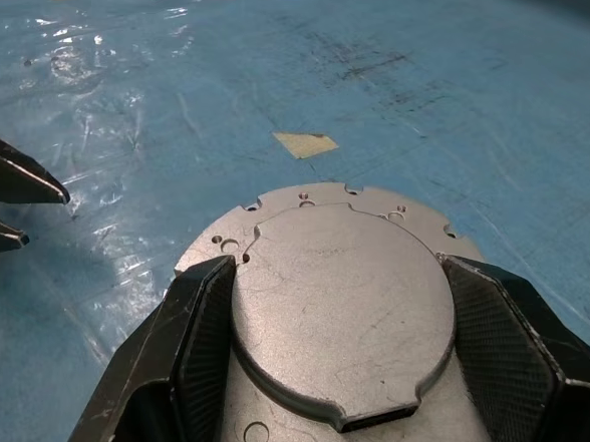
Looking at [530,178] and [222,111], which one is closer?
[530,178]

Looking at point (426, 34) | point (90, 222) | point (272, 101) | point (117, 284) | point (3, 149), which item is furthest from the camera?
point (426, 34)

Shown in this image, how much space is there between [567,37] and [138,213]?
0.331 meters

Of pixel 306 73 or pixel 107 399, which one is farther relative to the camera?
pixel 306 73

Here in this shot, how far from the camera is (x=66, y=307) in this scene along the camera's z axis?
0.482ft

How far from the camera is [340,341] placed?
8.6 cm

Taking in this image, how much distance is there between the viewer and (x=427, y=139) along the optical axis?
211 millimetres

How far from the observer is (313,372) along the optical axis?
0.081m

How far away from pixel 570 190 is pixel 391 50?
6.28 inches

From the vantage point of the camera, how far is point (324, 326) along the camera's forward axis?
0.089 m

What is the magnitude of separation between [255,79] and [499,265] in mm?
184

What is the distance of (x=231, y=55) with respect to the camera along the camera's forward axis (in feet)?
0.932

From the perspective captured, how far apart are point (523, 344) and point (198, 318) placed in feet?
0.192

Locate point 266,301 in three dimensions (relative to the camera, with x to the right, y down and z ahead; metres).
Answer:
(-0.007, 0.019, 0.095)

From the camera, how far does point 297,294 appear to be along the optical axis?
95mm

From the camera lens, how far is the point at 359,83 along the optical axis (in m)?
0.253

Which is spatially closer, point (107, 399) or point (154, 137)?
point (107, 399)

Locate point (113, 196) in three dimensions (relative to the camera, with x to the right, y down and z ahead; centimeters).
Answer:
(-8.5, -1.1, 18.6)

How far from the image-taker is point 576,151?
20.3 cm

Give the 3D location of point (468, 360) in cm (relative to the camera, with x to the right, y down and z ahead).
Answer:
(3.8, 3.1, 8.7)

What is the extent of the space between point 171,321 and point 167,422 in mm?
17

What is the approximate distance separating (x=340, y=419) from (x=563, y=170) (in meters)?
0.181

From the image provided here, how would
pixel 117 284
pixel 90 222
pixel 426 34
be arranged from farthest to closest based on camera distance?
1. pixel 426 34
2. pixel 90 222
3. pixel 117 284
